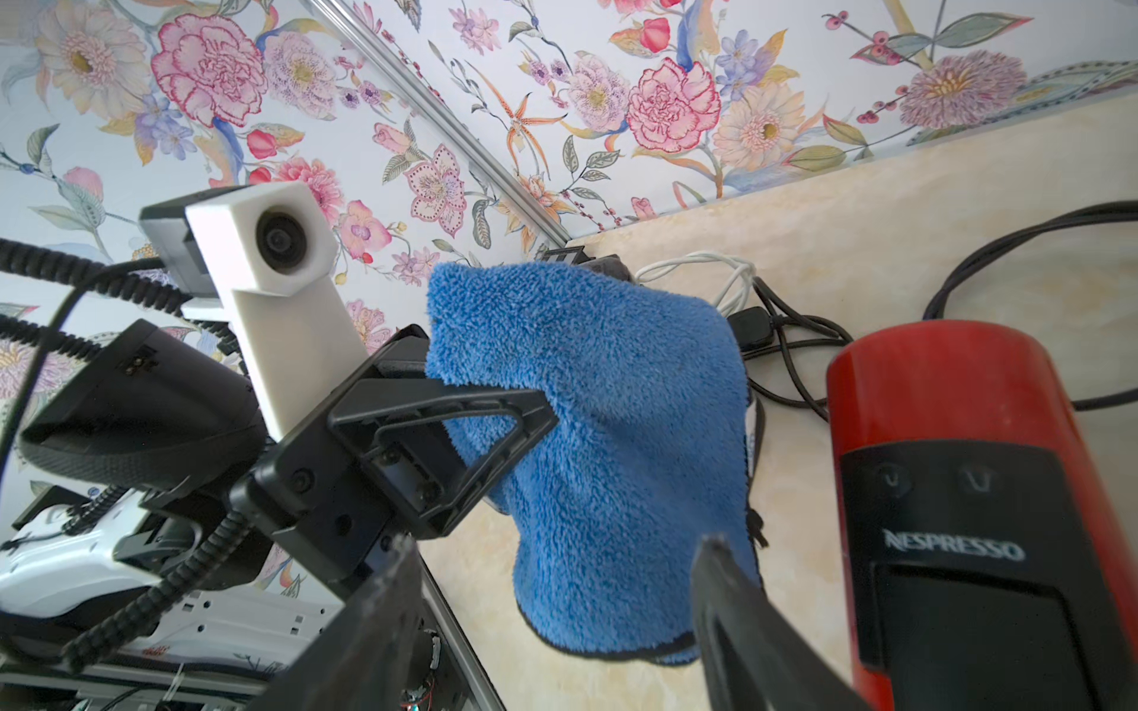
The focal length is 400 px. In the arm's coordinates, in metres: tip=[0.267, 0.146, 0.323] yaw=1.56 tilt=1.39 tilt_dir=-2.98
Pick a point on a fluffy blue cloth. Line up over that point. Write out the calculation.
Fluffy blue cloth: pixel (604, 419)
Where the gripper would land: (679, 627)
Offset right in the picture ≈ 0.011 m (measured parallel to the ground, though from here the point appears left of the landing spot)
Offset up in the picture ≈ 0.042 m
Picture right, in the arm's axes = (cos(yaw), sin(yaw)) = (cos(1.56), sin(1.56)) = (0.011, 1.000)
Picture up, in the arm's axes = (-sin(yaw), cos(yaw)) = (-1.000, 0.011)
Move = offset right · picture right + offset up · picture up = 0.011 · (0.011, 1.000) + 0.042 · (-1.000, 0.011) = (-0.042, 0.011) m
Goal = tip + move = (0.267, 0.146) + (-0.042, 0.011) = (0.225, 0.157) m
Length of the move = √((-0.042)² + 0.011²) = 0.043 m
Lined up before moving (within 0.02 m)? 0.043 ≥ 0.02, so no
